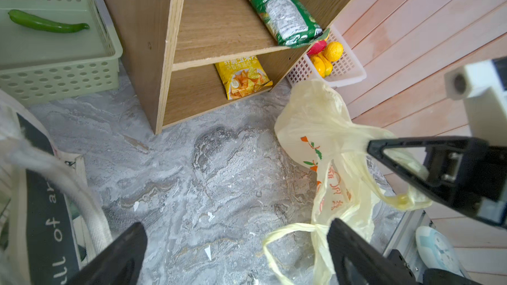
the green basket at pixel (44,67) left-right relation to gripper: Left.
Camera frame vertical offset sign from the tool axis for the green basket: Up.
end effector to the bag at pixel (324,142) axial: 183 mm.
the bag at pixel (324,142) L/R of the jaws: Right.
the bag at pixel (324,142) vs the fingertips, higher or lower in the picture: Higher.
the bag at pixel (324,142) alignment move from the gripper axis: 139 mm right / 66 mm down.
